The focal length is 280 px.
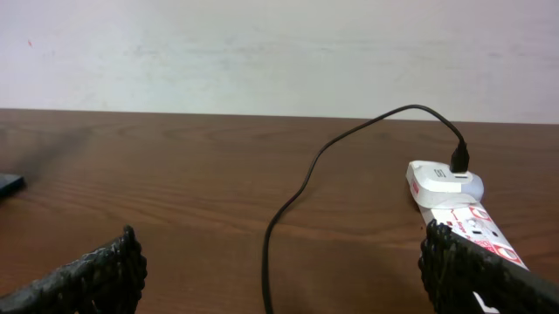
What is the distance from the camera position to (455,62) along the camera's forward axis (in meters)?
0.518

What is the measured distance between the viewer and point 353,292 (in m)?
0.261

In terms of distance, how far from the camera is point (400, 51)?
0.524m

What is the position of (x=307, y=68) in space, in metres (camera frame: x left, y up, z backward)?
(-0.062, 0.175, -0.567)

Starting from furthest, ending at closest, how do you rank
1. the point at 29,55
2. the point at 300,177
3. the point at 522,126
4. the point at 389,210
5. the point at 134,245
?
the point at 29,55 → the point at 522,126 → the point at 300,177 → the point at 389,210 → the point at 134,245

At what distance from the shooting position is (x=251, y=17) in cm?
53.4

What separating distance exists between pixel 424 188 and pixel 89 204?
0.439 metres

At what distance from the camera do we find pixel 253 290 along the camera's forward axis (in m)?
0.269

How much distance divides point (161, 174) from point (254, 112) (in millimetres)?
261

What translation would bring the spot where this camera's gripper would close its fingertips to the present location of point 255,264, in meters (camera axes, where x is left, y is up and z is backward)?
(0.022, -0.079, -0.200)

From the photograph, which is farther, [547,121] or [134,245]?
[547,121]

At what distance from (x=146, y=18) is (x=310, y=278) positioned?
57.1 centimetres

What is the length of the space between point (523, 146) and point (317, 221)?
387mm

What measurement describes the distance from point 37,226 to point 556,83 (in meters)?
0.858

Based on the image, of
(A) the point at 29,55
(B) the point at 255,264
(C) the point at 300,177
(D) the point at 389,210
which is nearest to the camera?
(B) the point at 255,264

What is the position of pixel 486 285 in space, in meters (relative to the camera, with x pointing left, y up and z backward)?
(-0.049, -0.031, -0.066)

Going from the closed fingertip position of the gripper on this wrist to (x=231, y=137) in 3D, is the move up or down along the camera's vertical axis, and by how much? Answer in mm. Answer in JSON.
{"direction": "up", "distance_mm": 70}

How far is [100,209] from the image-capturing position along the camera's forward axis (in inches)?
15.19

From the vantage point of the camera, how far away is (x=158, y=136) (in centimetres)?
57.3

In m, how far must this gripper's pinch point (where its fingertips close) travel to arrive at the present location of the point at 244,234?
0.247

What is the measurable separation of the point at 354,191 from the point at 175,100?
0.462 m

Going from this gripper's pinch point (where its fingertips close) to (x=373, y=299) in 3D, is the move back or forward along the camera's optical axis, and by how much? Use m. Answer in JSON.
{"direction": "forward", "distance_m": 0.159}

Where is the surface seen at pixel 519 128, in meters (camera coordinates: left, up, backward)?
(-0.443, 0.049, -0.513)

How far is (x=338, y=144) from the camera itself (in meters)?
0.504

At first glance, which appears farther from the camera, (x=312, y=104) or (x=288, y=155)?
(x=312, y=104)

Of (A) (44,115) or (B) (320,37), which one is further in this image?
(A) (44,115)

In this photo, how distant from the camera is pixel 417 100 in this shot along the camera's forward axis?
56.5 centimetres
